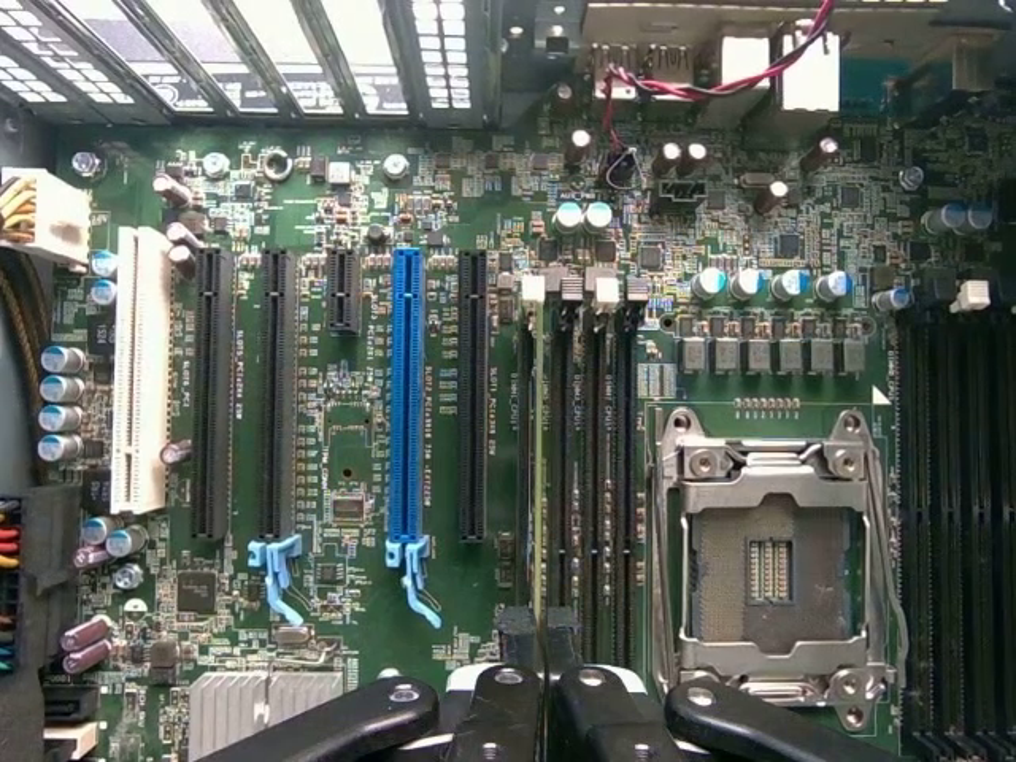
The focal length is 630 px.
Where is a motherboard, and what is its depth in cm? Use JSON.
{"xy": [410, 388], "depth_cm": 19.6}
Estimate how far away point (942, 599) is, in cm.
20.1
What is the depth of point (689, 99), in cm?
19.2
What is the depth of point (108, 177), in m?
0.20
